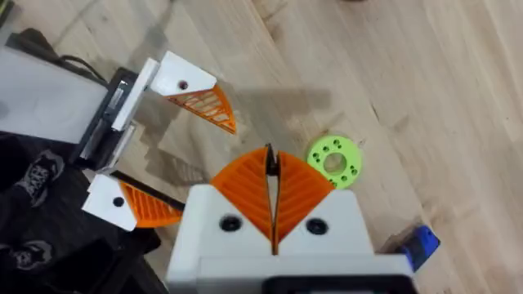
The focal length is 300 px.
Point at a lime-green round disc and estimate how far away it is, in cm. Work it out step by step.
Position in the image: (329, 145)
Edge pixels: (316, 140), (357, 175)
Span in pixels = sqrt((357 - 316)^2 + (175 - 140)^2) = 54 px
Physical span ≈ 9.0 cm
Depth = focal length * physical span / span in pixels = 300 * 9.0 / 54 = 50.0 cm
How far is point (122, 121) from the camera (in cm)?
25.4
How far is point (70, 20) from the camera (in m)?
0.433
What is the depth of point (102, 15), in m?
0.435
